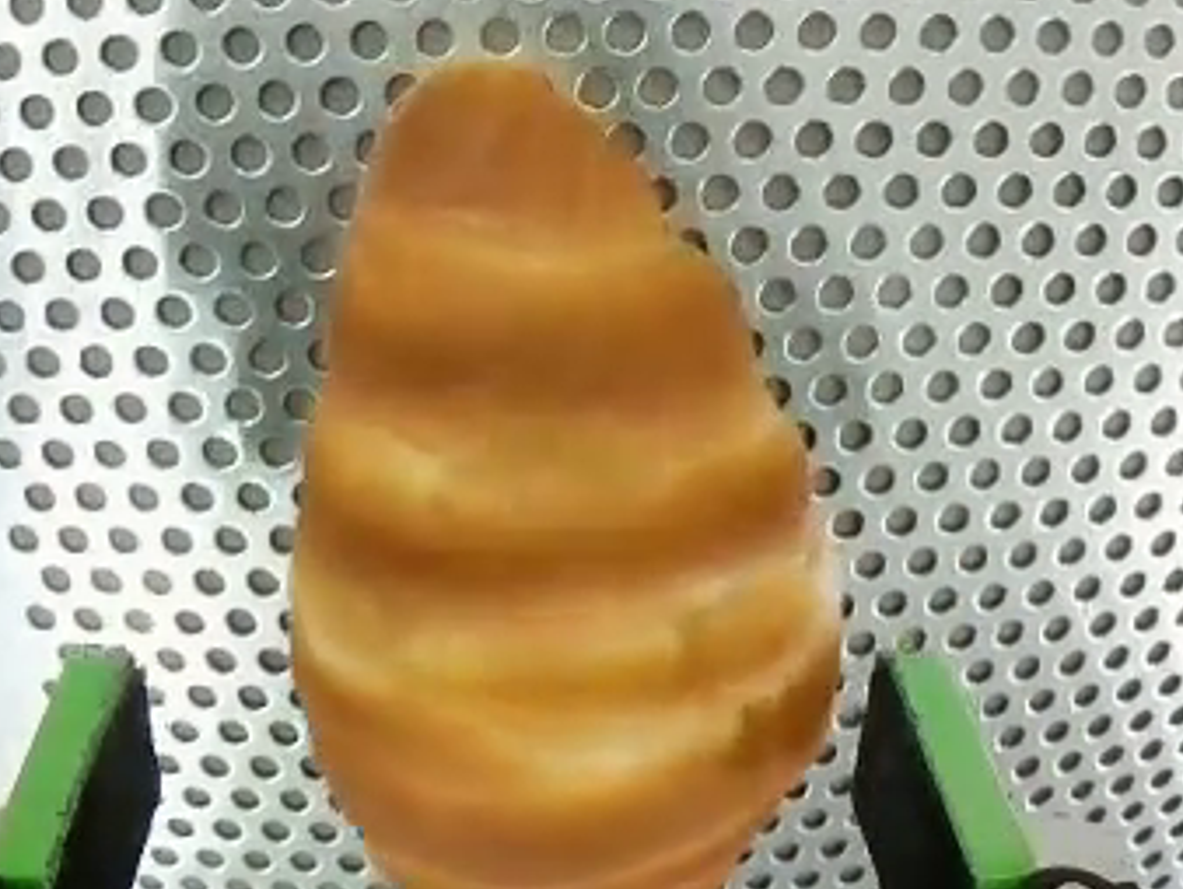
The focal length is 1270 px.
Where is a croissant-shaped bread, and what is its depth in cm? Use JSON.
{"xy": [561, 575], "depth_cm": 13.1}
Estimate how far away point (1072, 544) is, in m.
0.180
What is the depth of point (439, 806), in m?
0.138
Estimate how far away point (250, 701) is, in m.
0.187
